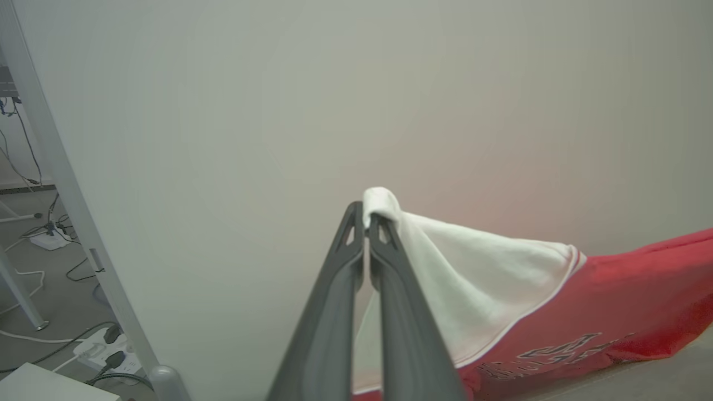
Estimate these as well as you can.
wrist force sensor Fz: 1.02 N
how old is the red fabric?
Can't tell its age from a photo.

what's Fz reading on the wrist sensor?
1.02 N

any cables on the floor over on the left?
Yes, there are several cables on the floor there.

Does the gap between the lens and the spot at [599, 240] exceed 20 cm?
Yes

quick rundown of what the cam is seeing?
A dark gripper holds up the white part of a red and white cloth in front of a plain pale panel, with cables and power strips on a grey floor off to the left.

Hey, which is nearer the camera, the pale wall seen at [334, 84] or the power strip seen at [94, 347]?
pale wall

